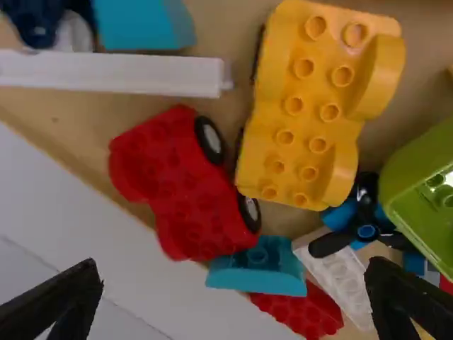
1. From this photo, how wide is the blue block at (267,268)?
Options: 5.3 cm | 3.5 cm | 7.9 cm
3.5 cm
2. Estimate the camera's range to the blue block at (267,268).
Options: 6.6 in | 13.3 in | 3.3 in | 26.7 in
6.6 in
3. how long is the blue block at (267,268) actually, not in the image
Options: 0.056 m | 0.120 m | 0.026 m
0.056 m
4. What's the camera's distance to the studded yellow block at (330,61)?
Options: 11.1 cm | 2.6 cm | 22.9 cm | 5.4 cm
11.1 cm
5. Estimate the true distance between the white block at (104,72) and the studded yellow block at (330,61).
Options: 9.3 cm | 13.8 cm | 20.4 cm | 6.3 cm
9.3 cm
